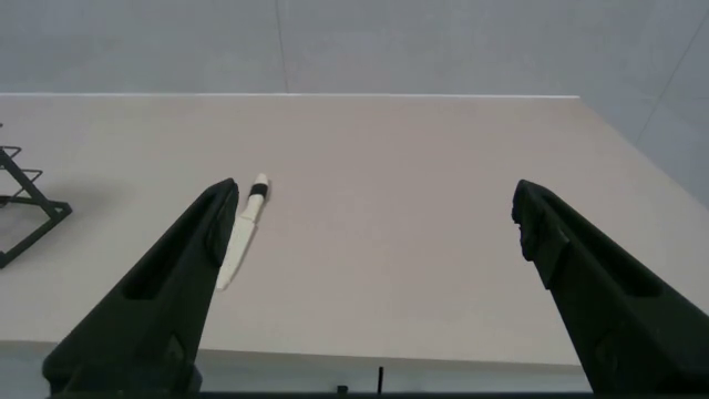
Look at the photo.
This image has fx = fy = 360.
Depth of the point at (490, 99) minus depth of the point at (347, 207)? Round it. Answer in a sentence.
Relative to the camera, the point at (490, 99) is deeper than the point at (347, 207) by 8 inches.
How far do you reckon the knife @ (243, 231) is from the point at (608, 166)? Round it. Answer in a sentence.
The actual distance between the knife @ (243, 231) and the point at (608, 166) is close to 20 inches.
Judging by depth only, is the point at (327, 255) nearer to the viewer than the point at (595, 356)? Return a boolean.
false
Depth of the knife @ (243, 231) from the viewer? Round it. Answer in a sentence.
Along the camera's viewing axis, the knife @ (243, 231) is 16 inches out.
Judging by depth only, is the point at (608, 166) nearer to the viewer than the point at (217, 110)? Return a boolean.
true
I'd like the distance from the camera to the point at (654, 256). Round it. Answer in a sentence.
From the lens, the point at (654, 256) is about 15 inches away.
